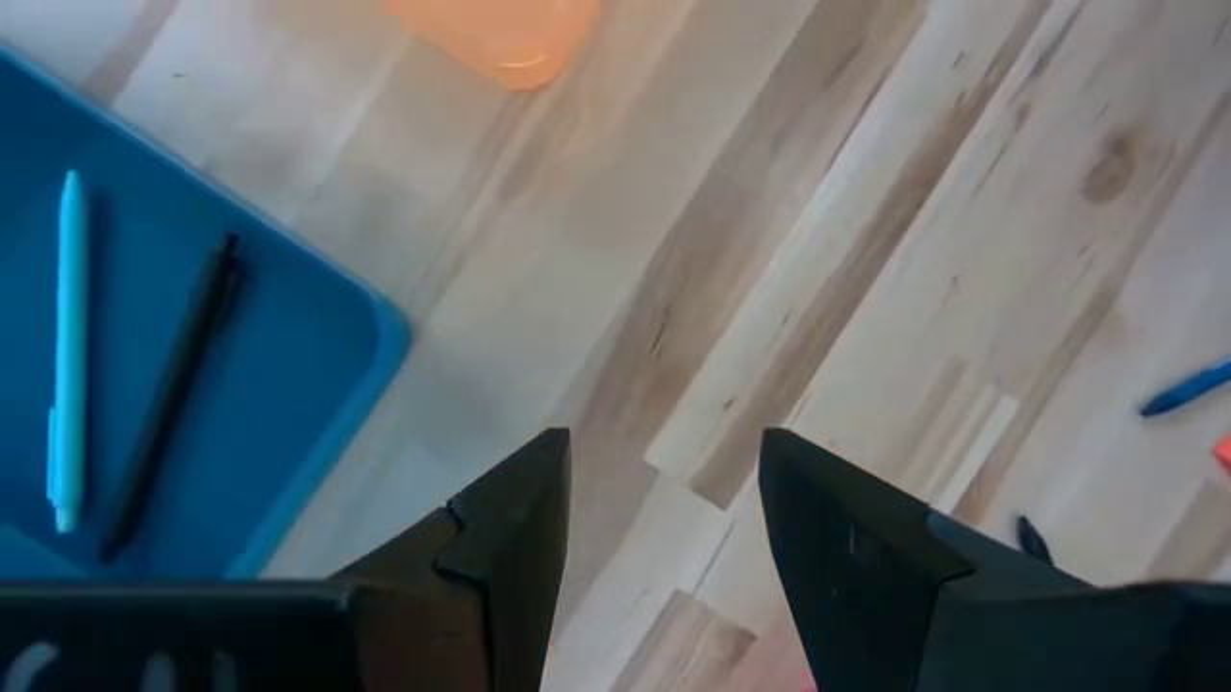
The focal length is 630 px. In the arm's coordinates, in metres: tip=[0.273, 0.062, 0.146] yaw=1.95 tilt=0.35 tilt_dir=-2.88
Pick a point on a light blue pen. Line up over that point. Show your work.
Light blue pen: pixel (70, 346)
Going straight down, the gripper lands at: (628, 394)
Offset right in the picture ≈ -0.228 m
Offset up in the picture ≈ 0.021 m
Picture right, in the arm's axes = (cos(yaw), sin(yaw)) = (cos(1.95), sin(1.95)) = (-0.370, 0.929)
Picture up, in the arm's axes = (-sin(yaw), cos(yaw)) = (-0.929, -0.370)
Move = offset right · picture right + offset up · picture up = -0.228 · (-0.370, 0.929) + 0.021 · (-0.929, -0.370) = (0.065, -0.220) m
New position = tip + move = (0.273, 0.062) + (0.065, -0.220) = (0.338, -0.158) m
Length of the move = √(0.065² + (-0.220)²) = 0.229 m
Lined up before moving (within 0.02 m)? 0.229 ≥ 0.02, so no
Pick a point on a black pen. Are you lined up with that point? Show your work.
Black pen: pixel (174, 393)
Going straight down, the gripper lands at: (628, 394)
Offset right in the picture ≈ -0.189 m
Offset up in the picture ≈ 0.001 m
Picture right, in the arm's axes = (cos(yaw), sin(yaw)) = (cos(1.95), sin(1.95)) = (-0.370, 0.929)
Picture up, in the arm's axes = (-sin(yaw), cos(yaw)) = (-0.929, -0.370)
Move = offset right · picture right + offset up · picture up = -0.189 · (-0.370, 0.929) + 0.001 · (-0.929, -0.370) = (0.069, -0.176) m
New position = tip + move = (0.273, 0.062) + (0.069, -0.176) = (0.342, -0.114) m
Length of the move = √(0.069² + (-0.176)²) = 0.189 m
Lined up (within 0.02 m)? 0.189 ≥ 0.02, so no
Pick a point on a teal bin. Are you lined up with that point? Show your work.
Teal bin: pixel (289, 385)
Going straight down, the gripper lands at: (628, 394)
Offset right in the picture ≈ -0.144 m
Offset up in the picture ≈ 0.005 m
Picture right, in the arm's axes = (cos(yaw), sin(yaw)) = (cos(1.95), sin(1.95)) = (-0.370, 0.929)
Picture up, in the arm's axes = (-sin(yaw), cos(yaw)) = (-0.929, -0.370)
Move = offset right · picture right + offset up · picture up = -0.144 · (-0.370, 0.929) + 0.005 · (-0.929, -0.370) = (0.049, -0.136) m
New position = tip + move = (0.273, 0.062) + (0.049, -0.136) = (0.322, -0.074) m
Length of the move = √(0.049² + (-0.136)²) = 0.145 m
Lined up (within 0.02 m)? 0.145 ≥ 0.02, so no
